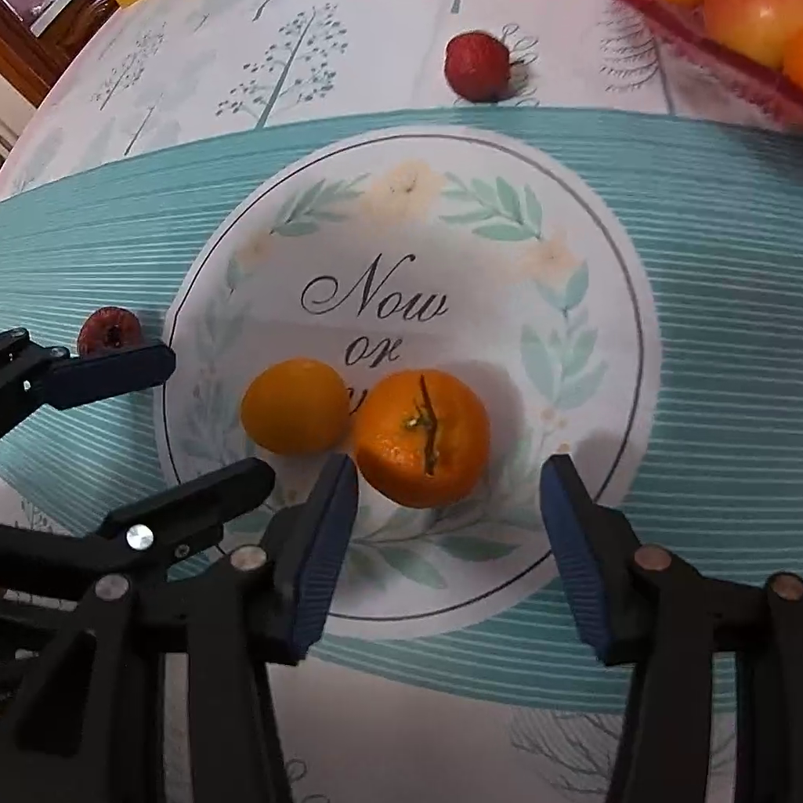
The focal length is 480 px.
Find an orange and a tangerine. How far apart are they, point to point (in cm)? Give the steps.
Orange: at (422, 429), depth ≈ 11.9 cm
Tangerine: at (296, 408), depth ≈ 13.8 cm
Offset in the image plane ≈ 3.9 cm
Depth offset = 13.8 − 11.9 = 1.9 cm
Straight-line distance = √(offset in the image plane² + depth offset²) = √(3.9² + 1.9²) = 4.3 cm
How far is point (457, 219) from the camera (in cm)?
18.0
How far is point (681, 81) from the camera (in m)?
0.18
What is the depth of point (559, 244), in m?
0.17
